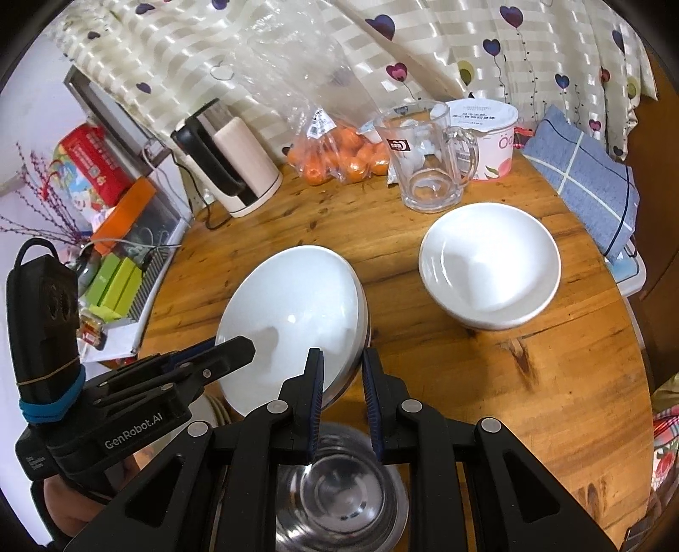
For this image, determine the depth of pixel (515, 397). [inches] 6.1
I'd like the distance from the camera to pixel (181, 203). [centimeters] 72.1
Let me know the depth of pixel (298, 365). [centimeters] 16.5
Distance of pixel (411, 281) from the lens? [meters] 0.256
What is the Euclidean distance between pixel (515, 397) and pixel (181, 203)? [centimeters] 94.5
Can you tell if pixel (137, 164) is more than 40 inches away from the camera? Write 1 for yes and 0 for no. 0
